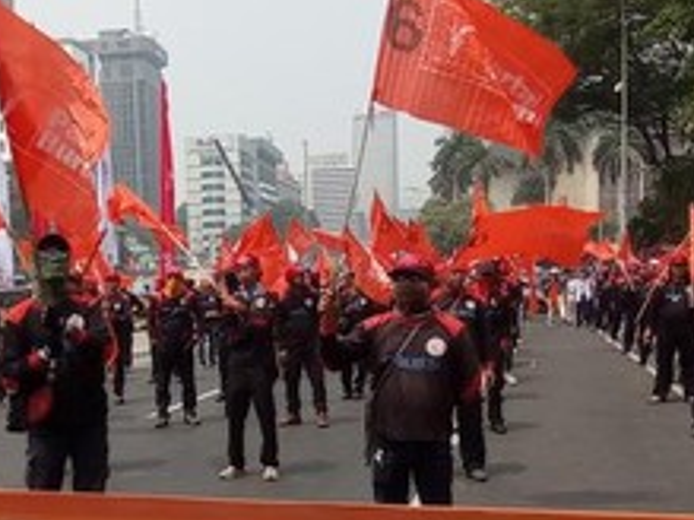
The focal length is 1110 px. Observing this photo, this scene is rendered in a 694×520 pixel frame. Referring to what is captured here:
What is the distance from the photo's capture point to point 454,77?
7440 mm

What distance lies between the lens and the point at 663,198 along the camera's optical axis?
37.0 meters

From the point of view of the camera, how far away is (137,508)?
208 cm

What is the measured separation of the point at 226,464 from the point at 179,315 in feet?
11.8

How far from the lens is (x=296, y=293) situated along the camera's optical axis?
1294 cm

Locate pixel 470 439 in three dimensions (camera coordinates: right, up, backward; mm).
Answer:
(921, -1368, -8744)

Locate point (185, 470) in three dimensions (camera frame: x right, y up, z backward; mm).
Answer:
(-1470, -1880, -9957)

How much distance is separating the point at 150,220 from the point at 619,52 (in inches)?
1011

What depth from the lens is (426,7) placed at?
293 inches

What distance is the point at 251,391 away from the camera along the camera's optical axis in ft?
31.1

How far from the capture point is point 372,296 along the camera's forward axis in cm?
1046

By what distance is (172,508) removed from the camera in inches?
81.4

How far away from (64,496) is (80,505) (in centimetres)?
5

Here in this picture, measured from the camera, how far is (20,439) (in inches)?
456

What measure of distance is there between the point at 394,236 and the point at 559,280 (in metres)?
33.3

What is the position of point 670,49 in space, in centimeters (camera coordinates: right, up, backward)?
(1017, 675, -3632)

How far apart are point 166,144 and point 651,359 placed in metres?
10.3
